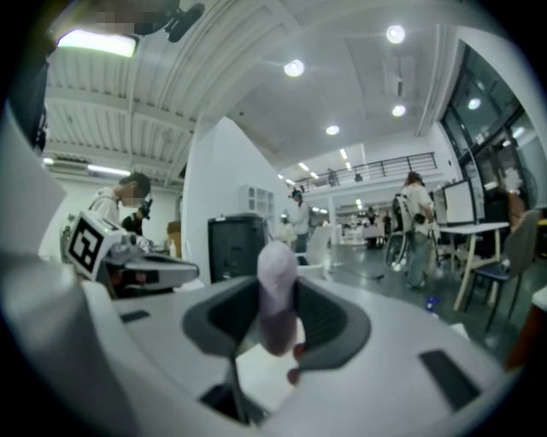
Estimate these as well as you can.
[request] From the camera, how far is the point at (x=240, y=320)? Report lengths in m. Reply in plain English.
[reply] About 0.07 m from the camera.
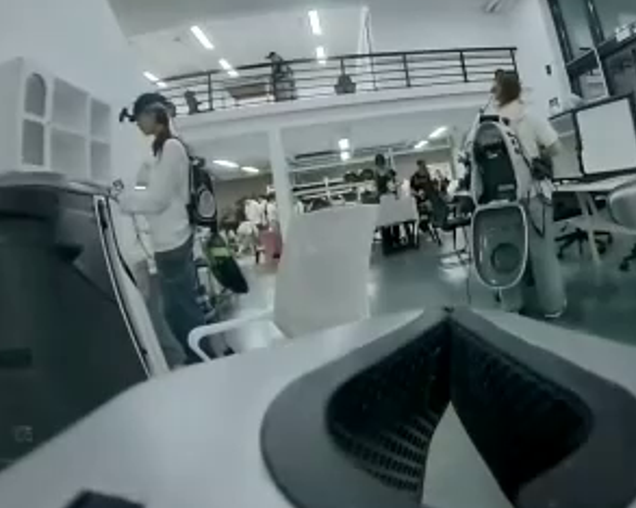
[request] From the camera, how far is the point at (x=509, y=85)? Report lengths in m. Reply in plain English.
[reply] About 1.36 m from the camera.
